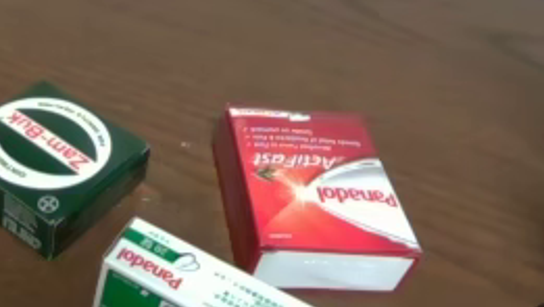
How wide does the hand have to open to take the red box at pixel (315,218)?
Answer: 3.0 inches
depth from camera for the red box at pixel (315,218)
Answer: 11.1 inches
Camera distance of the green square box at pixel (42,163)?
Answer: 11.0 inches
